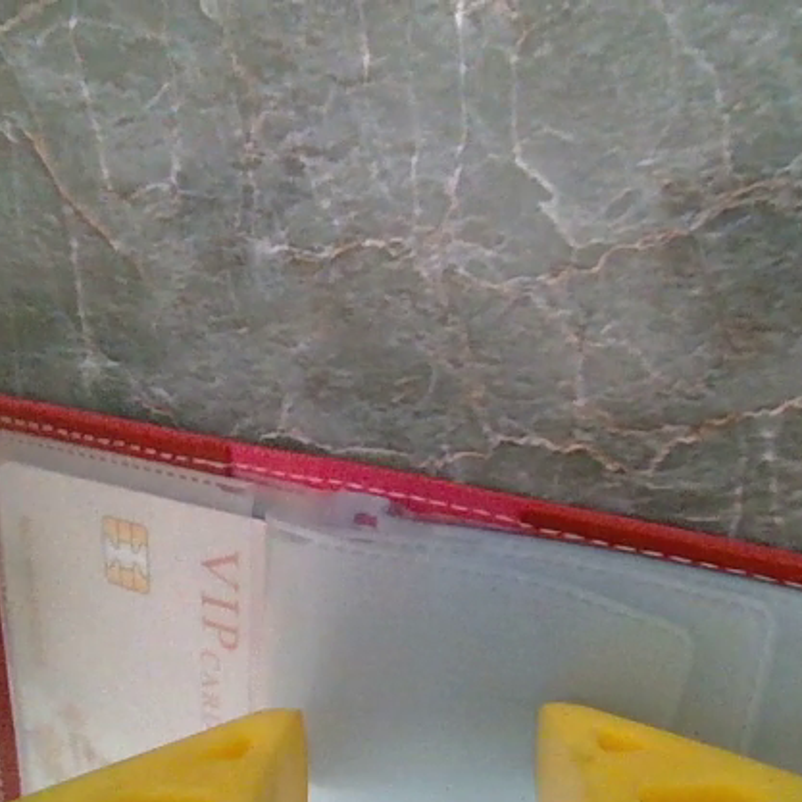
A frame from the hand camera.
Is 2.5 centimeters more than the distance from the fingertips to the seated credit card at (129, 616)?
no

